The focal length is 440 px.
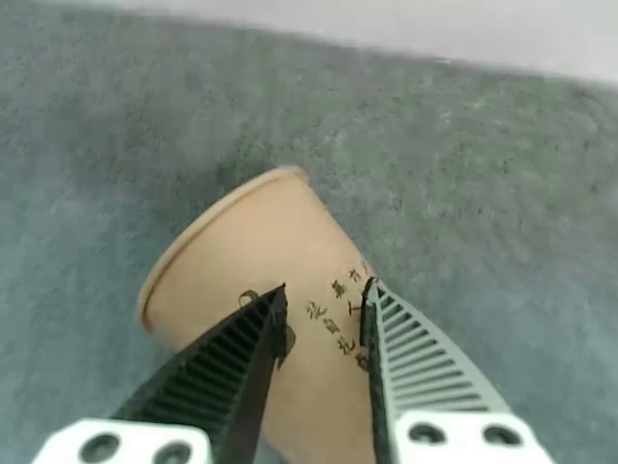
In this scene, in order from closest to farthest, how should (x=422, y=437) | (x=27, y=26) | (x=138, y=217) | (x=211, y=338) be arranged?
1. (x=422, y=437)
2. (x=211, y=338)
3. (x=138, y=217)
4. (x=27, y=26)

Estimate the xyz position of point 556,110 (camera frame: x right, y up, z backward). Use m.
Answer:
(0.115, 0.056, -0.206)

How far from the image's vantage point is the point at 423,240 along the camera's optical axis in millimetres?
184

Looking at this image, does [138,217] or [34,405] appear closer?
[34,405]

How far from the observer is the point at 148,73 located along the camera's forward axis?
0.770ft

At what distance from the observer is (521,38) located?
22.2 cm

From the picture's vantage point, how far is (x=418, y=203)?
192mm

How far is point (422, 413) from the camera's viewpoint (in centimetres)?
7.8

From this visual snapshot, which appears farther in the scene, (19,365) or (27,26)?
(27,26)

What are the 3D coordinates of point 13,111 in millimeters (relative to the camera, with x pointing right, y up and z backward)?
(-155, 63, -231)

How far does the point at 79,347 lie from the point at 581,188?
0.22 metres

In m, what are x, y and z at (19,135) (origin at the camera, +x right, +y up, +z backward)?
(-0.147, 0.049, -0.225)

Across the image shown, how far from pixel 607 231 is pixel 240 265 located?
0.15 meters

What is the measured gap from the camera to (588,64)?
21.7 centimetres

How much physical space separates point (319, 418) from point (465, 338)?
0.07 m

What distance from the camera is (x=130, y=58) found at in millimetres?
240

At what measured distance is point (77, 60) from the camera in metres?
0.24

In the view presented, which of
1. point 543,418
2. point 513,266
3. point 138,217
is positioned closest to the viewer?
point 543,418

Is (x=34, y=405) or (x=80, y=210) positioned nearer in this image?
(x=34, y=405)

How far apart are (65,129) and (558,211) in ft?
0.77

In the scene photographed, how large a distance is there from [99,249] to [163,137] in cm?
6.2

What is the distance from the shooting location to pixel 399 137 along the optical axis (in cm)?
20.6

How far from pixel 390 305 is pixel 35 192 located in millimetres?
181
